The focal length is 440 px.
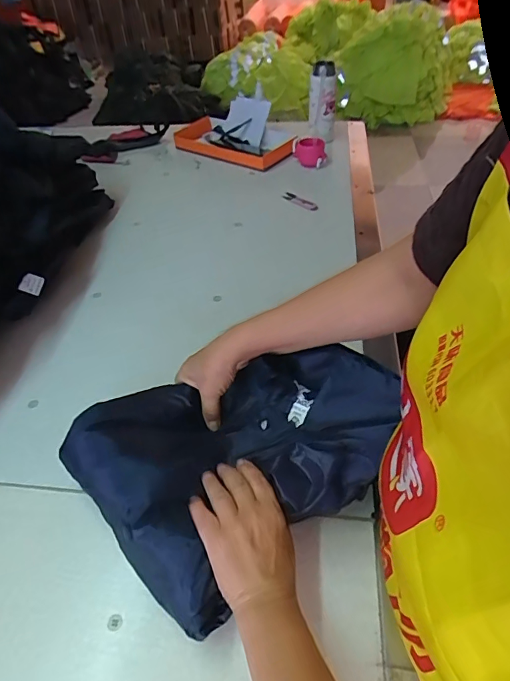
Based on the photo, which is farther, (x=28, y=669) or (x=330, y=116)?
(x=330, y=116)

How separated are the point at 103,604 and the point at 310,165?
1.005 m

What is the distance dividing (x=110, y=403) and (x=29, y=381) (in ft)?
0.839

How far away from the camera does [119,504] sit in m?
0.423

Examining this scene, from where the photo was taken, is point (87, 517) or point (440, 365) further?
point (87, 517)

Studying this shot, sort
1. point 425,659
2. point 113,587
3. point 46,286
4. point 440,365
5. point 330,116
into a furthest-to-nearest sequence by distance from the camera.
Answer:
point 330,116
point 46,286
point 113,587
point 425,659
point 440,365

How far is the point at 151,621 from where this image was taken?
0.421 meters

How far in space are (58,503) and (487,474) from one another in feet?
1.555

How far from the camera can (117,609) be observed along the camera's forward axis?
0.430 metres

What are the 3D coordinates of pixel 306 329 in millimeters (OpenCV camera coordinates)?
(55, -12, 476)

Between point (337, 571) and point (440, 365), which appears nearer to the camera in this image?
point (440, 365)

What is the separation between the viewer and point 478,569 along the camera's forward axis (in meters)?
0.204

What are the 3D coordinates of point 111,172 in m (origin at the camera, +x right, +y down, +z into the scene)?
(-0.394, -0.461, 1.214)

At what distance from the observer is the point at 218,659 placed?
399 mm

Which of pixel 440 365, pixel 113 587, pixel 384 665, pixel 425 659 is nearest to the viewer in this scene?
pixel 440 365

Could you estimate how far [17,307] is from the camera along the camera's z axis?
0.698 meters

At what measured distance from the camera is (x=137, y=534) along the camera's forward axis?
407 millimetres

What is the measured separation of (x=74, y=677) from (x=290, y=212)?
2.908ft

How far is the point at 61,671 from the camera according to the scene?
0.396 meters

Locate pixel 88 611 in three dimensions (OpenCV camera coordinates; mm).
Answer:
(-162, 262, 431)

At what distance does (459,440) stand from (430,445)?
3.8cm

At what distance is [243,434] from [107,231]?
2.027 feet

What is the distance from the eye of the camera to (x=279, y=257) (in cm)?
104.1
